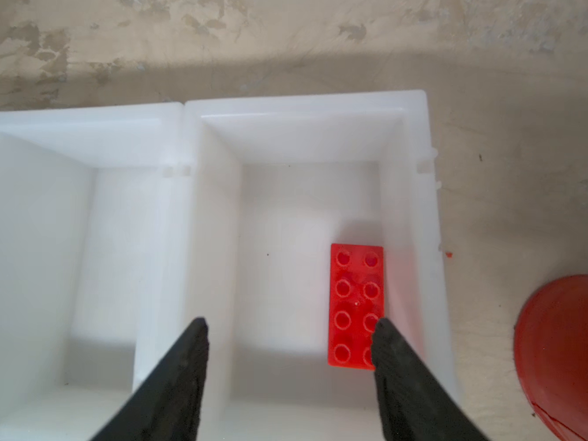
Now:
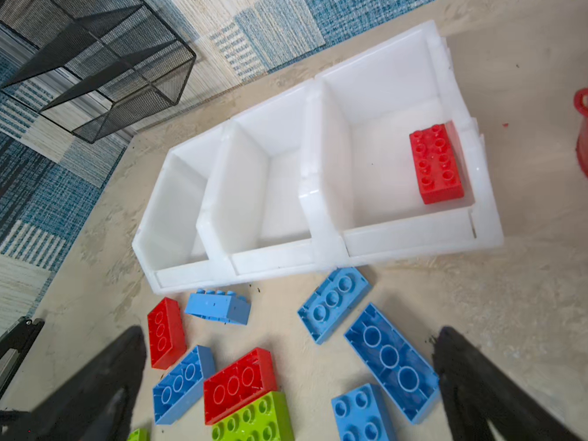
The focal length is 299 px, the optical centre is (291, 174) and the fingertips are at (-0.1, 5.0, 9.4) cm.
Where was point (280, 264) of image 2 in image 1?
out of view
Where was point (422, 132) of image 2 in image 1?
[350, 253]
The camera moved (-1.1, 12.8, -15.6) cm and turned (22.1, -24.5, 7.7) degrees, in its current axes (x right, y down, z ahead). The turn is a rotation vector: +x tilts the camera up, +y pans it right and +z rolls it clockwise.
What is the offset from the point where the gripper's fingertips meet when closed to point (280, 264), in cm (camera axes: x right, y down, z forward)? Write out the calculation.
Match in image 1: out of view, so can't triangulate
Depth ≈ 27.3 cm
Right of the camera ≈ -1.0 cm
Down from the camera ≈ 7.7 cm
Offset = (right, down, depth) - fingertips = (-1.0, 7.7, 27.3) - (-0.1, 5.0, 9.4) = (-0.9, 2.7, 17.9) cm
Between the fingers? no
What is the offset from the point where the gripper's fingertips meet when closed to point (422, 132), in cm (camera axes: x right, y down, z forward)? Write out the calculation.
Match in image 1: (350, 253)
Lens distortion: small
Without the rotation = (350, 253) rotated by (-22.1, 24.5, -7.7) degrees = (571, 417)
Parallax in y = 417 - 132 = 285 px
Pixels from centre = 417 - 174 = 243 px
Depth = (focal length · move down - pixels from centre · move ahead) / parallax = (299 · 12.8 - 243 · (-15.6)) / 285 = (3827.2 - (-3790.8)) / 285 = 7618 / 285 = 26.7 cm
Right of the camera ≈ 11.7 cm
Down from the camera ≈ -3.5 cm
Offset = (right, down, depth) - fingertips = (11.7, -3.5, 26.7) - (-0.1, 5.0, 9.4) = (11.8, -8.5, 17.3) cm
Between the fingers? no
